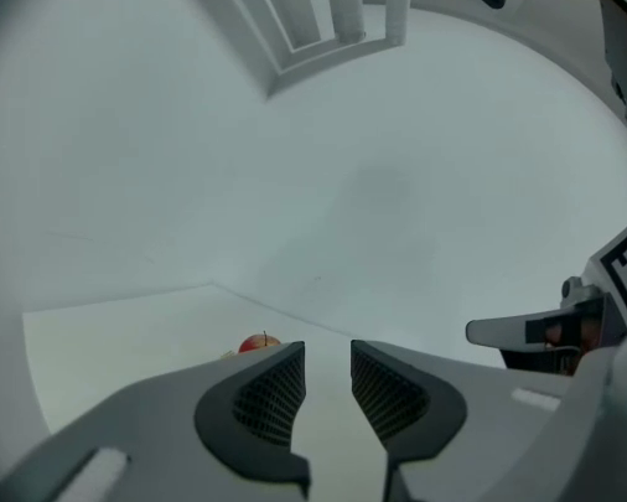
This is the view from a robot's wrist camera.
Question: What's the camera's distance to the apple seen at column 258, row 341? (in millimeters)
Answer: Around 294 millimeters.

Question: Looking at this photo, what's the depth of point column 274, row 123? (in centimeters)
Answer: Around 68.7 centimeters.

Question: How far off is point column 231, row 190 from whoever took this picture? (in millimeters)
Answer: Around 714 millimeters.

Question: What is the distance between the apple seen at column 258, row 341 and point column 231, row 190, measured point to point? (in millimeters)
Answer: Around 622 millimeters.

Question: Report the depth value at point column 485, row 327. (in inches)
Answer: Around 5.0 inches.

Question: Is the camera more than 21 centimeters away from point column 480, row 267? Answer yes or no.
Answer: Yes.

